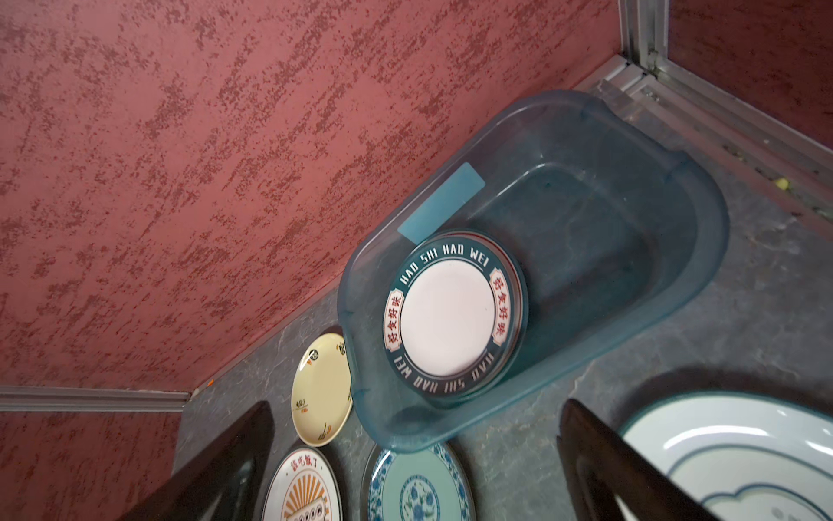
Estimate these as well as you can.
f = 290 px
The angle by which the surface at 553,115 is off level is 80 degrees.
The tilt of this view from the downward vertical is 42 degrees.
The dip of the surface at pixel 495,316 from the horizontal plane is 19 degrees.
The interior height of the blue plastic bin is 8.5 centimeters.
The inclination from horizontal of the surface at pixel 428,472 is 2 degrees.
